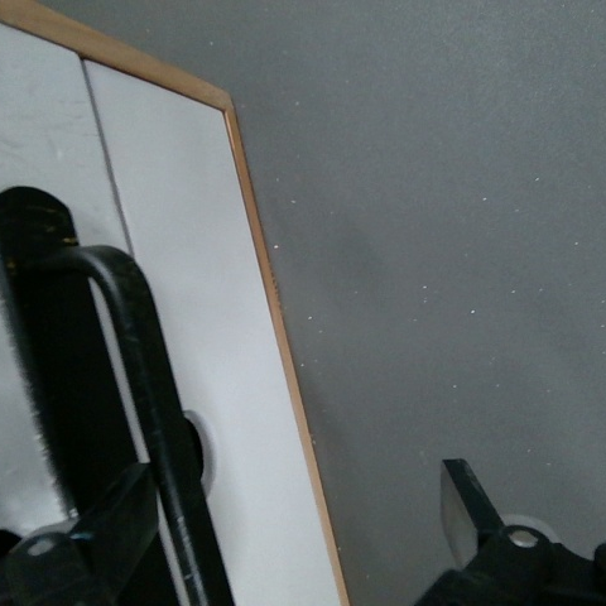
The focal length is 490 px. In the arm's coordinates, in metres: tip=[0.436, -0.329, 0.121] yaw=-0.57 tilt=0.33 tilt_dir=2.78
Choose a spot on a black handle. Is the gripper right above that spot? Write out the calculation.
Black handle: pixel (125, 341)
Spot straight below the gripper: (384, 379)
Error right in the image ≈ -0.038 m
Error up in the image ≈ 0.058 m
Image right, in the arm's axes = (cos(yaw), sin(yaw)) = (cos(-0.57), sin(-0.57)) = (0.842, -0.540)
Image up, in the arm's axes = (-sin(yaw), cos(yaw)) = (0.540, 0.842)
Move = error right × image right + error up × image up = -0.038 × (0.842, -0.540) + 0.058 × (0.540, 0.842) = (-0.001, 0.069) m
New position = tip + move = (0.436, -0.329) + (-0.001, 0.069) = (0.435, -0.260) m
Length of the move = √((-0.001)² + 0.069²) = 0.069 m
Lined up (within 0.02 m)? 0.069 ≥ 0.02, so no
